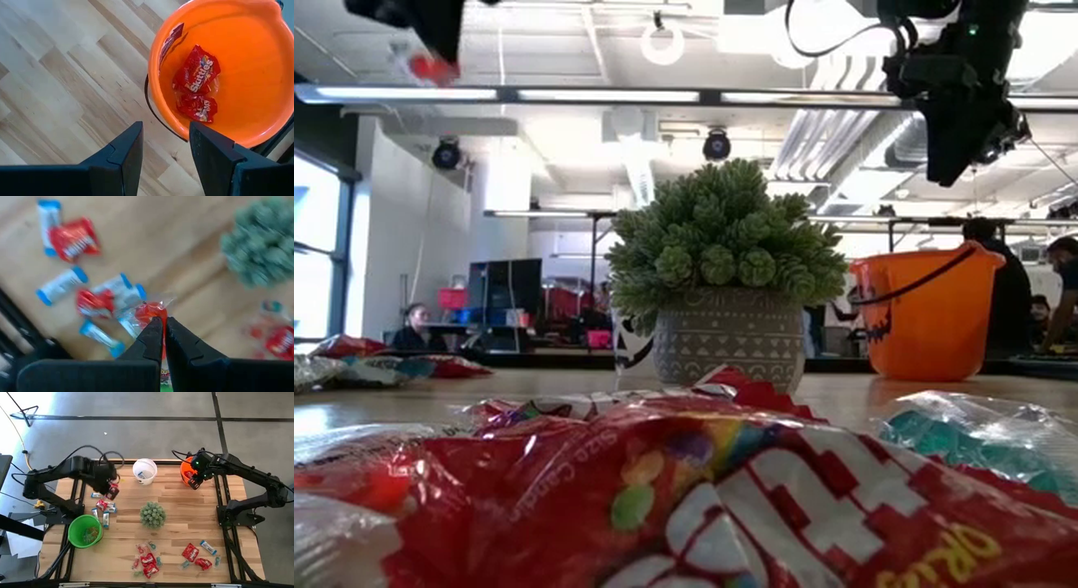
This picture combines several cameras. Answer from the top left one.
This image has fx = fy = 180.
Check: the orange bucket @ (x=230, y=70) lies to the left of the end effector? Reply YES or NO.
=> NO
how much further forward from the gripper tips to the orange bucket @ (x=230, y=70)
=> 7.4 in
